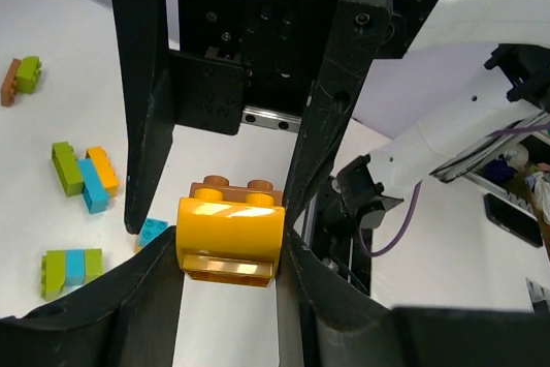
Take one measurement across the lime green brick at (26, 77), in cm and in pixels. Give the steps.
Actual span ≈ 5.3 cm
Edge pixels: (22, 92), (34, 56)
Span in the image = √((34 - 22)² + (92 - 56)²) = 38 px
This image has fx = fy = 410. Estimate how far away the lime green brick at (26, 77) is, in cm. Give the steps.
Depth = focal length × actual span / span in the image = 410 × 5.3 / 38 = 57.2 cm
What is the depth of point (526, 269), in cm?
81.1
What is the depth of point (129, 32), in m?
0.170
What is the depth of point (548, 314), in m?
0.034
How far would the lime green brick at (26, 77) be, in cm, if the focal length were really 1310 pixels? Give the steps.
Depth = focal length × actual span / span in the image = 1310 × 5.3 / 38 = 182.7 cm
